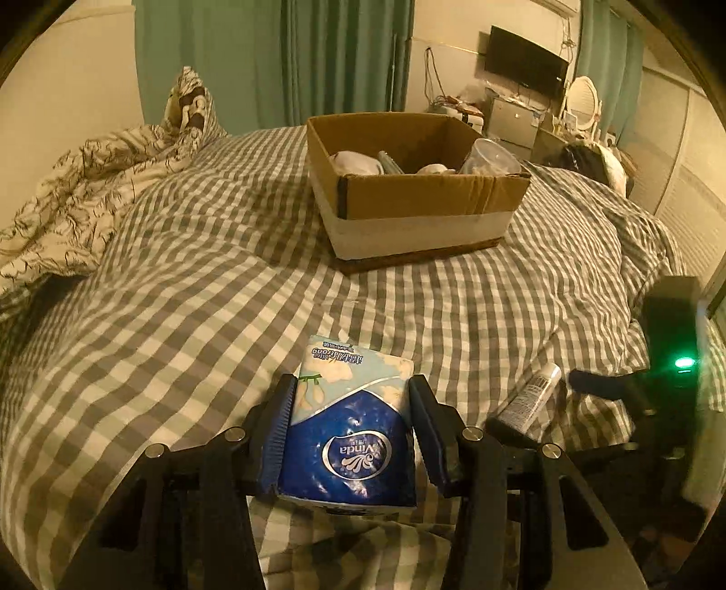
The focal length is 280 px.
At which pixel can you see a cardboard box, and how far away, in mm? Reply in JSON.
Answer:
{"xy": [422, 200], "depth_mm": 224}

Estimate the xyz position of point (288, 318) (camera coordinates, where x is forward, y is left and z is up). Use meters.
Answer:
(0.175, 0.040, -0.005)

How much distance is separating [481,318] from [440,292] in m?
0.047

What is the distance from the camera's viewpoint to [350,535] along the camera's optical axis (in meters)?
0.094

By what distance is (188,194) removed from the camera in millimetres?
285

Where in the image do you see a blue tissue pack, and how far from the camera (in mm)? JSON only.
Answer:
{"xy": [352, 422], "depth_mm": 98}

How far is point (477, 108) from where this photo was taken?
4.705ft

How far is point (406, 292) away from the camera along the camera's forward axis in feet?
0.865

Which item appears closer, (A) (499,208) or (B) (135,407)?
(B) (135,407)

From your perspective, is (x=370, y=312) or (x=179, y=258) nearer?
(x=179, y=258)

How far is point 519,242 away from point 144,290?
15.43 inches

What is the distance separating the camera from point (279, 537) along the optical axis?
8.2 cm

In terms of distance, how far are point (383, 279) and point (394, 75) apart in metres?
2.183

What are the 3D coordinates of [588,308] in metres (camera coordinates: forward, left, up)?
(0.231, -0.267, 0.002)

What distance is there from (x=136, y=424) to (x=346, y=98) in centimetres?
232.8

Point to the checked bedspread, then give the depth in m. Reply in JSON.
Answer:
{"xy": [182, 282], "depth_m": 0.151}

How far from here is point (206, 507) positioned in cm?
4.6

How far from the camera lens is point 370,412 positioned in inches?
4.01

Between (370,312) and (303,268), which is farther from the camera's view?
(303,268)

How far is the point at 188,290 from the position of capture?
0.145 m
